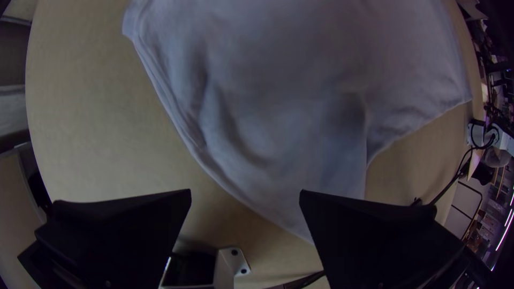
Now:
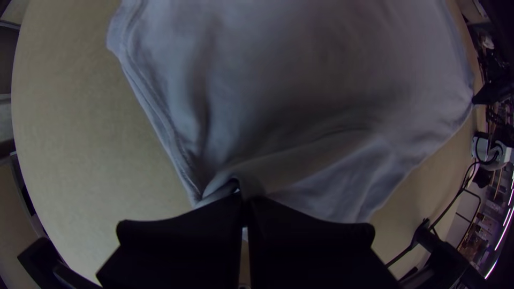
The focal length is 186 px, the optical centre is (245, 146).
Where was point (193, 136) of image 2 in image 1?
[189, 100]
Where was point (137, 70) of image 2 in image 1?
[148, 52]
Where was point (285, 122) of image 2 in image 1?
[265, 90]
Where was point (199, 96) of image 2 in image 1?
[197, 70]
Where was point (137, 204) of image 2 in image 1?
[142, 164]
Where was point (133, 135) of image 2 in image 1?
[142, 103]
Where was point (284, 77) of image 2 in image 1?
[264, 54]
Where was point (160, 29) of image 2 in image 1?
[167, 20]
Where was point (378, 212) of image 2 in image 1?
[362, 180]
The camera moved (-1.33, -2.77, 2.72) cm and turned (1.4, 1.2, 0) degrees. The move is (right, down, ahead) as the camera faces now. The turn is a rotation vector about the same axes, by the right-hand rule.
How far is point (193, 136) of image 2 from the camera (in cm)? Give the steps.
In image 1: (189, 100)
Lens distortion: small
Without the rotation = (189, 100) rotated by (-1.4, -1.2, 0) degrees = (185, 105)
Shift in y = 105 - 136 = -31 px
Pixels from centre = 105 - 146 = -41 px
Depth = (focal length * move down - pixels from centre * move ahead) / shift = (186 * (-2.77) - (-41) * 2.72) / (-31) = (-515.22 - (-111.52)) / (-31) = -403.7 / (-31) = 13.0 cm
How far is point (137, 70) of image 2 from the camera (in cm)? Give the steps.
In image 1: (148, 52)
Lens distortion: too large to triangulate
Estimated depth ≈ 11.0 cm
